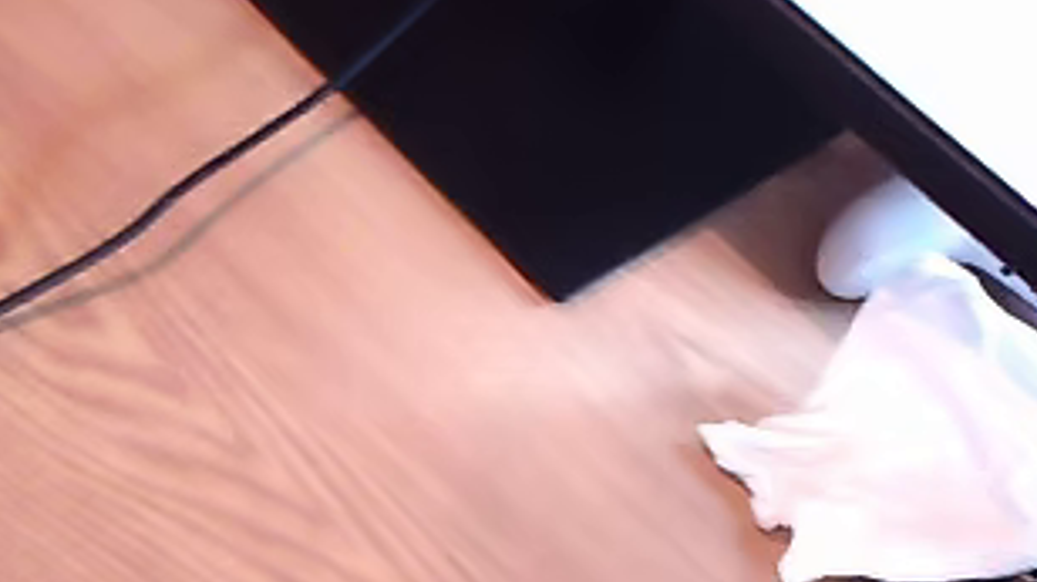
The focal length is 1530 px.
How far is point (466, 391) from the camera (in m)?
0.49
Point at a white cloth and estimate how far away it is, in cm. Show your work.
Position in the image: (954, 452)
Endpoints: (843, 347), (1017, 570)
Apparent size = √((1017 − 843)² + (570 − 347)²) = 283 px
True size ≈ 8.8 cm
Distance from the camera = focal length × true size ÷ apparent size = 1530 × 8.8 ÷ 283 = 47.6 cm
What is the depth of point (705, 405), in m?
0.52
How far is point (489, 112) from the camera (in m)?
0.57
